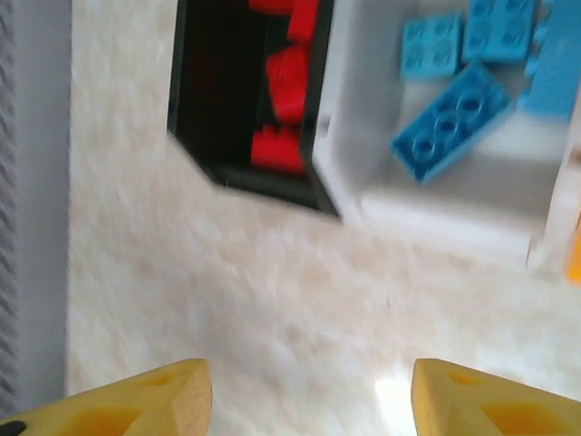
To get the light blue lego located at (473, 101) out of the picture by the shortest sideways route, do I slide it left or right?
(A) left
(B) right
(B) right
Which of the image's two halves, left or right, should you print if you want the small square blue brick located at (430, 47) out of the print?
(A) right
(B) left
(B) left
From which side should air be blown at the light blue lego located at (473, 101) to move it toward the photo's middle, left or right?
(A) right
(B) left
(A) right
